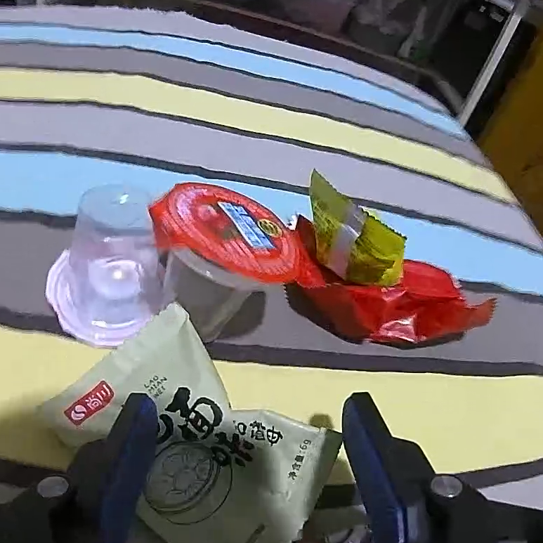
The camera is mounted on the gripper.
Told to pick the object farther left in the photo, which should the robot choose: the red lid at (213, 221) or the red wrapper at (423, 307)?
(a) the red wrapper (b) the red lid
b
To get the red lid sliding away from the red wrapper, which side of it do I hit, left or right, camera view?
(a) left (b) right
b
